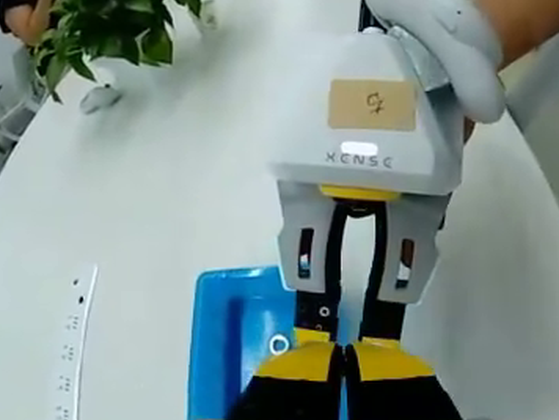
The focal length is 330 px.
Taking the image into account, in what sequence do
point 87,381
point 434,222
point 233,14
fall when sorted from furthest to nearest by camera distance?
point 233,14
point 87,381
point 434,222

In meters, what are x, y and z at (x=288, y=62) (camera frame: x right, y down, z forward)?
(0.008, -0.259, 0.546)

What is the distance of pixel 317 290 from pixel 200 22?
2.303ft

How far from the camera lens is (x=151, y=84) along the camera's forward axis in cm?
64.9

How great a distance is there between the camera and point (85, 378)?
0.308 meters

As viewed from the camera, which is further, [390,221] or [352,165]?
[390,221]

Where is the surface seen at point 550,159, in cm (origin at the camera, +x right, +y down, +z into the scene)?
(35.0, -6.3, 32.4)

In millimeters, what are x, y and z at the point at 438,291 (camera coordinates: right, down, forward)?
(140, 76, 267)

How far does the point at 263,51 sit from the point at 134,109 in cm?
28.2

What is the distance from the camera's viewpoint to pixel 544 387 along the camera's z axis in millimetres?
183

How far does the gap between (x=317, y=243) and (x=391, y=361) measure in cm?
8.5

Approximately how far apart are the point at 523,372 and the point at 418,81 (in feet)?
0.869

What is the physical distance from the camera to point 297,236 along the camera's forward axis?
6.71 inches

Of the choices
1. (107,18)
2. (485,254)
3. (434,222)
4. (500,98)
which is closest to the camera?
(500,98)

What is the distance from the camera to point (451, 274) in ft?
0.891

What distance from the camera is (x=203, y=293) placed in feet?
0.911

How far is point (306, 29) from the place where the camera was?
0.614m

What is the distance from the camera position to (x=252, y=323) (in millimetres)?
301

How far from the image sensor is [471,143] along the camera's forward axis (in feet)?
1.136

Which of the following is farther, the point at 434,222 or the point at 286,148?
the point at 434,222

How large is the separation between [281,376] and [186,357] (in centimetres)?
25.5

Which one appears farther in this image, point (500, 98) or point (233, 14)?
point (233, 14)

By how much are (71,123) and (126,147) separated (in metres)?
0.307
